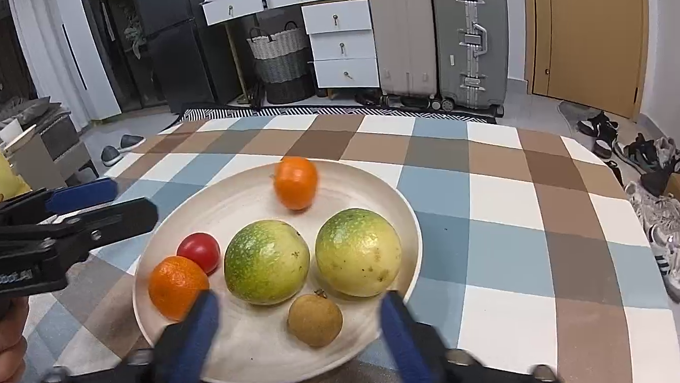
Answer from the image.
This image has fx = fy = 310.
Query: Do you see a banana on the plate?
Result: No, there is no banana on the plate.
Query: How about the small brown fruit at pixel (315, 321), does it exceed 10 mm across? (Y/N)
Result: Y
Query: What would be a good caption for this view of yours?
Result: Assorted fruit on a plate over a checked tablecloth
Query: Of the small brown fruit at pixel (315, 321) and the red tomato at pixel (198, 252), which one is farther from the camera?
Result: the red tomato
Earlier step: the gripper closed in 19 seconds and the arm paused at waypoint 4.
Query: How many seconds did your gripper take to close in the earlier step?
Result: 19 seconds
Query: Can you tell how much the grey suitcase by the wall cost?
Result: No, the photo doesn't show its price.
